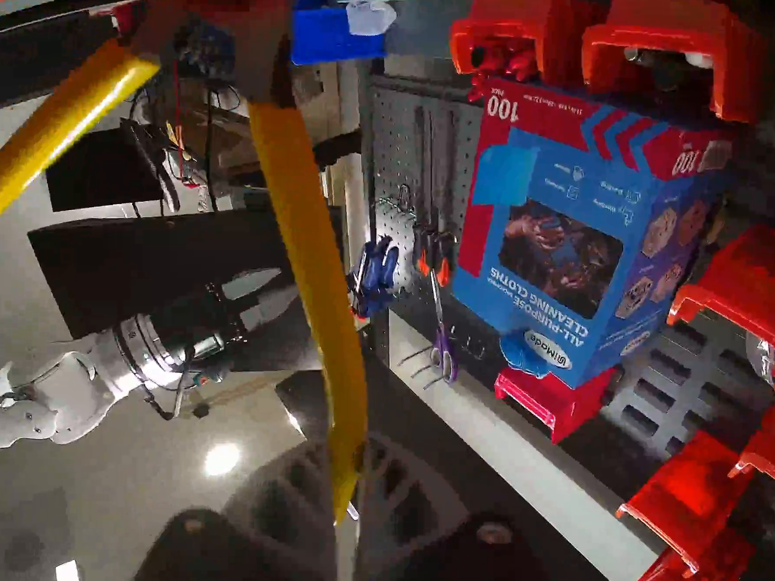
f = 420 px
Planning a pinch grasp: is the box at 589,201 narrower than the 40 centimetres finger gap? yep
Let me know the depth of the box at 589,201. 31 centimetres
